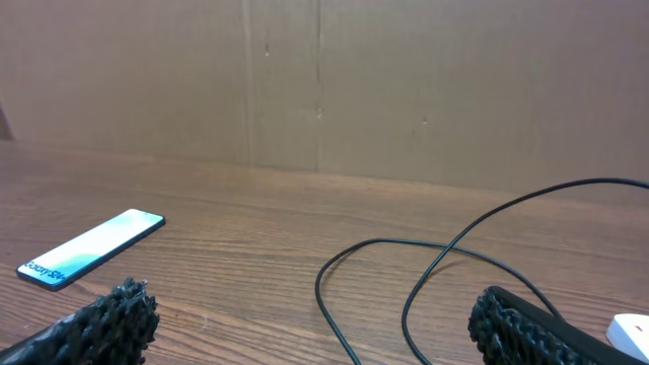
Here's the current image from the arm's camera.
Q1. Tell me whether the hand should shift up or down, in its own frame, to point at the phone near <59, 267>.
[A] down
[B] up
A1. [A]

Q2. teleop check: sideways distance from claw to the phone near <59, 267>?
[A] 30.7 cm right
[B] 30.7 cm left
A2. [B]

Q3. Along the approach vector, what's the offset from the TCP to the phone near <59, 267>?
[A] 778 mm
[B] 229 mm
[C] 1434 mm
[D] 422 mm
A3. [B]

